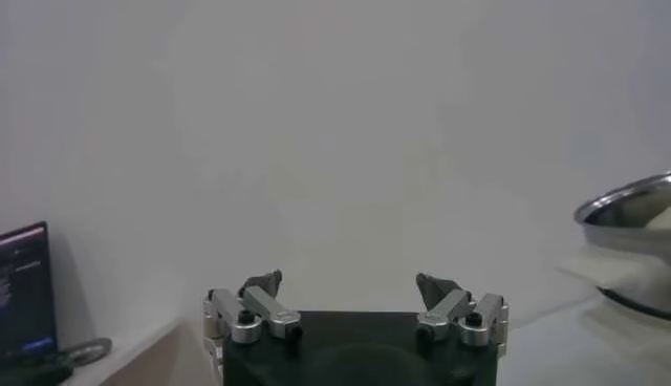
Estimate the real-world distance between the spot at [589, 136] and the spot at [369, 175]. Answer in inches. 15.9 inches
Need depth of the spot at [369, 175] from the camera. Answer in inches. 25.1 inches
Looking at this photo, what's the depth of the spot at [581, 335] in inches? 20.7 inches
